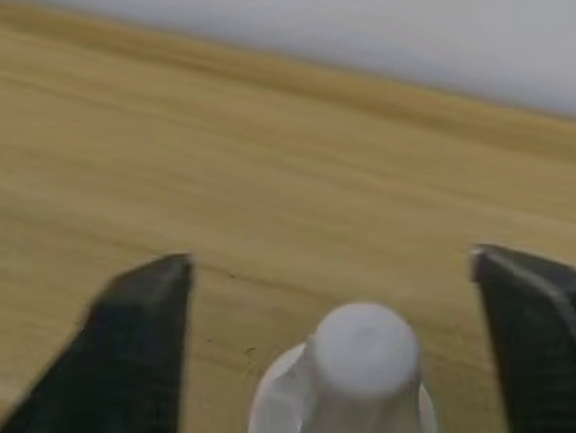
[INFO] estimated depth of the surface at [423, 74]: 0.22 m
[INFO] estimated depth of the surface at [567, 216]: 0.17 m
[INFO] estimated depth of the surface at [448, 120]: 0.20 m
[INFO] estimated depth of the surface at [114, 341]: 0.07 m
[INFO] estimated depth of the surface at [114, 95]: 0.20 m
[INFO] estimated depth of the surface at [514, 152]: 0.19 m
